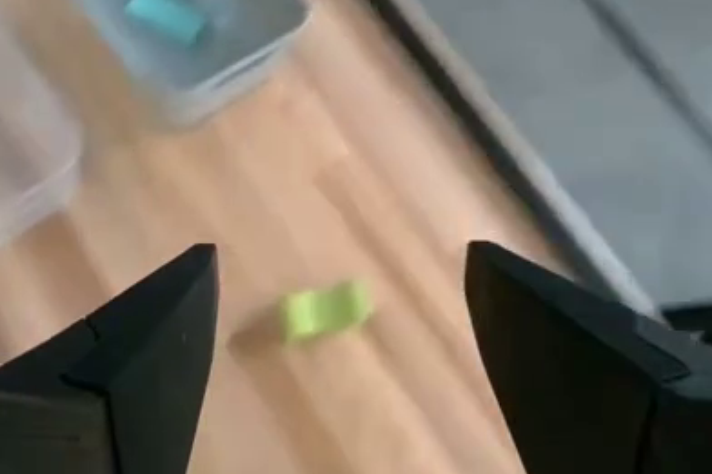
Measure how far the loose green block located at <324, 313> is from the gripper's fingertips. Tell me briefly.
approx 337 millimeters
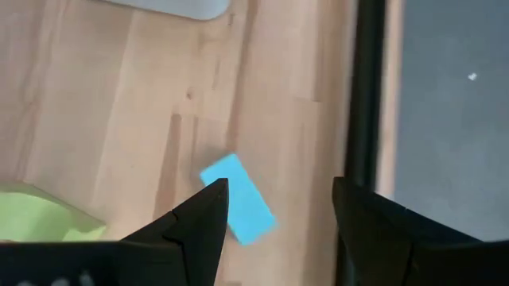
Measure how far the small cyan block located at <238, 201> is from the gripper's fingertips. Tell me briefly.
approx 81 millimeters
